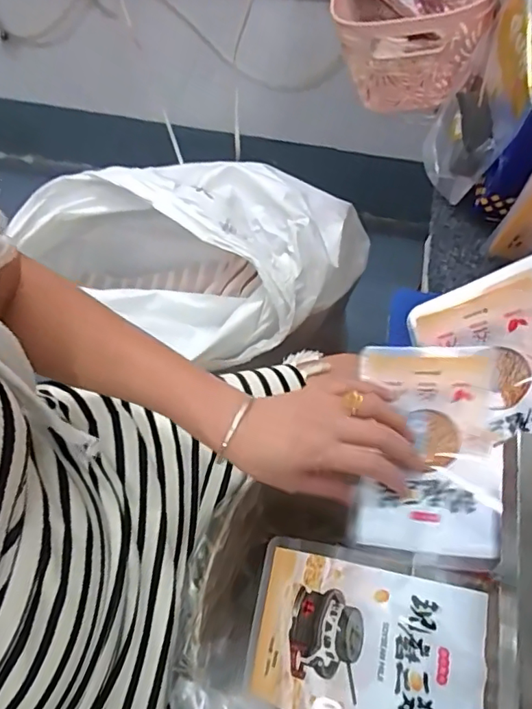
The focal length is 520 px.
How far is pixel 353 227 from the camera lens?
782mm

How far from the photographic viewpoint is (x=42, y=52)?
115.2 cm

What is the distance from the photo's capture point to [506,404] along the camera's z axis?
0.390 meters

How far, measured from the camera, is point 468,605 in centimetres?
31.6

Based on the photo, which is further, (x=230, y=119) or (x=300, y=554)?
(x=230, y=119)

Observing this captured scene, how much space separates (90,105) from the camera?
1233 millimetres

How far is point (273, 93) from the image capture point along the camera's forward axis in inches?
43.42

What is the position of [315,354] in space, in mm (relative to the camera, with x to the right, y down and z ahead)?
(57, 0, 596)

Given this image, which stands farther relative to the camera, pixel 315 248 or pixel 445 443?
pixel 315 248

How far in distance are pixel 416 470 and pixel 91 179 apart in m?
0.615

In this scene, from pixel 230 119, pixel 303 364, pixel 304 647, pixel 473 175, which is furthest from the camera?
pixel 230 119

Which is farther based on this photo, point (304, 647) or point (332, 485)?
point (332, 485)

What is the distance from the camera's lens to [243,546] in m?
0.569

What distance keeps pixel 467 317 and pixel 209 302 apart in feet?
1.432

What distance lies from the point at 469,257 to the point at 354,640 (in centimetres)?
35.7

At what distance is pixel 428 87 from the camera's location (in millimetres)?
552

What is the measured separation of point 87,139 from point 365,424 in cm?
118.5

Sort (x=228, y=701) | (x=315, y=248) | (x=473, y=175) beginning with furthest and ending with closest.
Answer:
1. (x=315, y=248)
2. (x=473, y=175)
3. (x=228, y=701)

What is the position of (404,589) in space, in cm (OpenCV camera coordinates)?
(8.9, 15.1, 32.5)

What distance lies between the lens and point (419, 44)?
0.504 metres

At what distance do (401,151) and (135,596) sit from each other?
1.015m

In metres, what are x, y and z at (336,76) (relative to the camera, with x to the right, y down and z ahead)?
(0.140, -0.545, 1.027)

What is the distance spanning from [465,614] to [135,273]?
30.22 inches
